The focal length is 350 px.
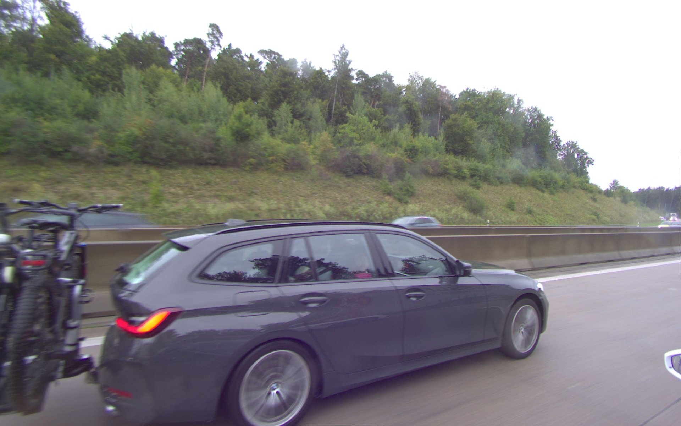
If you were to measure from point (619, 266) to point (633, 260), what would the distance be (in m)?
2.52

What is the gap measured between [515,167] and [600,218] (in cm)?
2132

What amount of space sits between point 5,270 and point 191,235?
3.60 feet

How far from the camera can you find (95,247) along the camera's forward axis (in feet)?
6.67

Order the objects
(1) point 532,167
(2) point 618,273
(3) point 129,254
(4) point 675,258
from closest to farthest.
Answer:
(3) point 129,254
(2) point 618,273
(4) point 675,258
(1) point 532,167

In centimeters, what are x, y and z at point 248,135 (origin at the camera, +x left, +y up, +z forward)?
(951, 773, 3528)

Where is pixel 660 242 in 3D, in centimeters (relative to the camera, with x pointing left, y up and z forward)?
(-1498, -123, 1647)

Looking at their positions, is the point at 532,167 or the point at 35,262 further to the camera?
the point at 532,167

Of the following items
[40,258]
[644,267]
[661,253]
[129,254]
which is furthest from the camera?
[661,253]

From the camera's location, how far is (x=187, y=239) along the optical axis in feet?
7.76

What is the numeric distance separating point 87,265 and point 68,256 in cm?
20

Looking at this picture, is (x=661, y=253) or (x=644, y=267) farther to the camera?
(x=661, y=253)

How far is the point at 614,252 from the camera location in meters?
13.4

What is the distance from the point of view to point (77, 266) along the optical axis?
7.12 ft

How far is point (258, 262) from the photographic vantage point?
2492 millimetres

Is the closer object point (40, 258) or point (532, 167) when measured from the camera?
point (40, 258)

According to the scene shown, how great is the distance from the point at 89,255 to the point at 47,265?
1.06 ft

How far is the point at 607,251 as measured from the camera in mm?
13168

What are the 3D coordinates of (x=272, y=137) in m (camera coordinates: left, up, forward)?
(7.36, 7.78, 36.35)

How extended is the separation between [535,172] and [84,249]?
80.7 metres

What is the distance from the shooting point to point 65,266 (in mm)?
2191

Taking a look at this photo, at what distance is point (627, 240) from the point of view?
14.2 metres

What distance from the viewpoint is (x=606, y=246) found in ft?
43.4
